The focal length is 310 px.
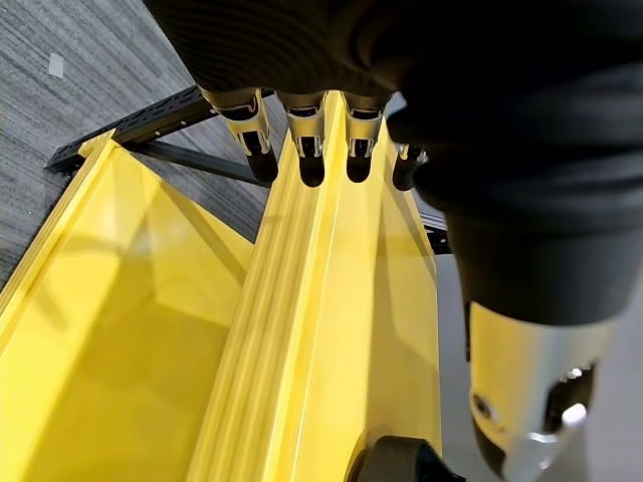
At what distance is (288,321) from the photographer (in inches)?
6.22

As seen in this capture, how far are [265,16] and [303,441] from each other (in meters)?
0.15

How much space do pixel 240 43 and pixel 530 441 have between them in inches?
4.50

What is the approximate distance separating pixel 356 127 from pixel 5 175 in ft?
2.01

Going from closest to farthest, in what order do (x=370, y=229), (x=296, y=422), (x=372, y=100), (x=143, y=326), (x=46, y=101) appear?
(x=372, y=100)
(x=296, y=422)
(x=370, y=229)
(x=143, y=326)
(x=46, y=101)

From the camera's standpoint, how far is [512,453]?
78 millimetres

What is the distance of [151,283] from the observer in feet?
1.49

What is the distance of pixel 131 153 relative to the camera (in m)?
0.46

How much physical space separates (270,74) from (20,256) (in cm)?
61.5

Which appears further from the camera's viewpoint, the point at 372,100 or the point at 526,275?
the point at 372,100

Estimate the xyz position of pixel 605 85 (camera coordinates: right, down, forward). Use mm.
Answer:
(37, -23, 41)

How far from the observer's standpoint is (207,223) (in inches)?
21.88

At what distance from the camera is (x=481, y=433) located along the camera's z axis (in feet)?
0.27

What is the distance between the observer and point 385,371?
256 mm

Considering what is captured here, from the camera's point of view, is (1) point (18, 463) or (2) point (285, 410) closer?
(2) point (285, 410)

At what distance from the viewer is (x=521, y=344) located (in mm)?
63

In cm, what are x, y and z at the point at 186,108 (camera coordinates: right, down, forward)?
(-17.1, -18.1, 37.8)

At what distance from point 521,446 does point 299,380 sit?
97mm

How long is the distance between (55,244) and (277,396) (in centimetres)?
37.7

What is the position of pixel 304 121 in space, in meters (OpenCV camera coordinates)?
(-0.010, -0.058, 0.132)

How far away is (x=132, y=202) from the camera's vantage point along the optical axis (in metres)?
0.44

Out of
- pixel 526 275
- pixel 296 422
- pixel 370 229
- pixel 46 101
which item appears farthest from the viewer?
pixel 46 101

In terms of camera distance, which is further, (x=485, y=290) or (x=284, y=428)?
(x=284, y=428)
